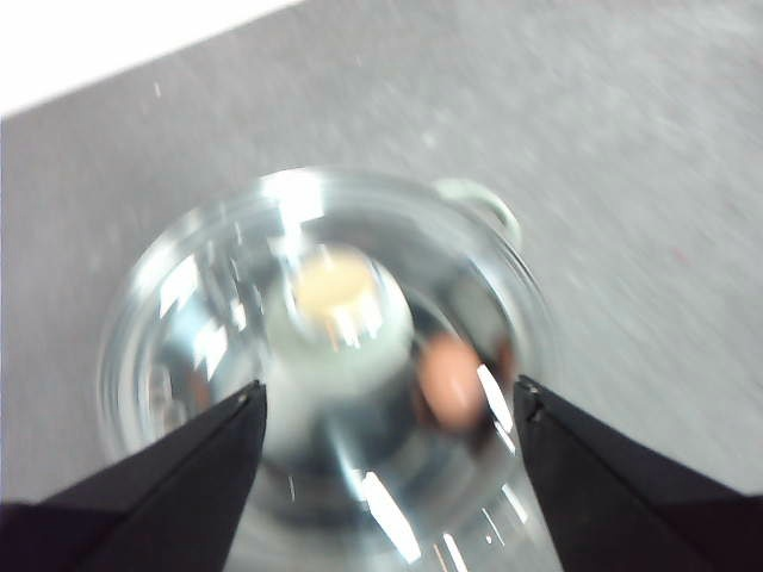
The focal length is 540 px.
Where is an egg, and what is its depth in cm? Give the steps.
Position in the image: (451, 387)
Edges: (445, 333), (457, 430)
Size in pixels = sqrt((457 - 445)^2 + (430 - 333)^2) = 98 px
Physical size ≈ 6.3 cm
Distance from the camera = focal length * physical size / size in pixels = 540 * 6.3 / 98 = 34.7 cm
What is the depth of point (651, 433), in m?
0.413
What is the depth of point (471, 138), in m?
0.559
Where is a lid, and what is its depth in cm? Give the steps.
Position in the image: (385, 315)
Edges: (100, 370), (549, 370)
Size in pixels = 549 - 100 = 449 px
Physical size ≈ 23.8 cm
Distance from the camera = focal length * physical size / size in pixels = 540 * 23.8 / 449 = 28.6 cm
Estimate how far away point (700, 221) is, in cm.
51.6
